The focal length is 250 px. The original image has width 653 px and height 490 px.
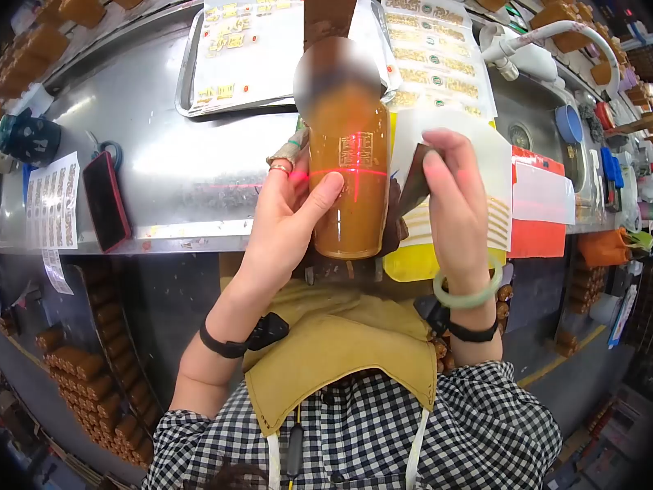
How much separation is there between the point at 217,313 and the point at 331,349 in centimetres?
12.3

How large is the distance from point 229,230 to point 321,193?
0.619 ft

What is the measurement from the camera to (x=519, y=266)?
1.02 metres

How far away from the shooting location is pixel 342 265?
0.34 meters

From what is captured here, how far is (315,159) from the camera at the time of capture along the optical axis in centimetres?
23.8

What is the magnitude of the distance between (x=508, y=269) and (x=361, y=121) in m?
0.96

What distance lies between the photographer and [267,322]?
302mm

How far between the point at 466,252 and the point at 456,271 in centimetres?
2.0

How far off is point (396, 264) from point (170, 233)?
339 mm

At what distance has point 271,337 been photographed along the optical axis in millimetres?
299

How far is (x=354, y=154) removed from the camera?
0.21 meters

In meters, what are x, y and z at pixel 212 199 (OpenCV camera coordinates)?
(-0.167, -0.065, 0.335)

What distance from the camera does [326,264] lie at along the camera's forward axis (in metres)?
0.34

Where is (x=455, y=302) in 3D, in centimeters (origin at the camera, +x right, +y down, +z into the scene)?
(12.3, 5.6, 21.4)

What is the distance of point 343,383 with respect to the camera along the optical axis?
0.23 meters

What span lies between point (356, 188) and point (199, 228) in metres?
0.24

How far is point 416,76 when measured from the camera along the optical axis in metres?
0.33

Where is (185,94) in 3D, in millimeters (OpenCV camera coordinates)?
(-226, -236, 301)
